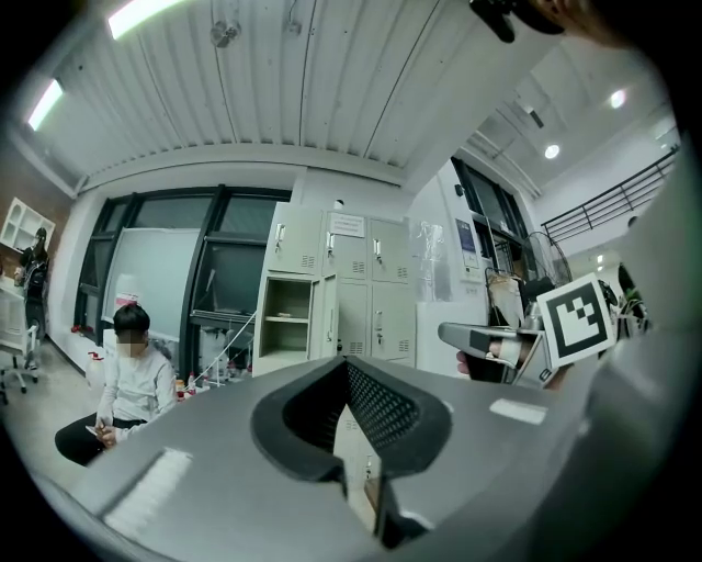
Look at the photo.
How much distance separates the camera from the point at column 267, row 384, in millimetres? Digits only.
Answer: 70
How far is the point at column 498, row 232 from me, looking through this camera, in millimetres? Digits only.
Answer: 2734
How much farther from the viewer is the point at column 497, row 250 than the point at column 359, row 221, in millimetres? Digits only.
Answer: 1601
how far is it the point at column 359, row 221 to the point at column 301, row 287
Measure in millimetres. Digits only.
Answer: 602
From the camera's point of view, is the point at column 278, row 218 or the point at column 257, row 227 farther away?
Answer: point at column 257, row 227
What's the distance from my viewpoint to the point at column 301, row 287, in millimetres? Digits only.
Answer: 1145
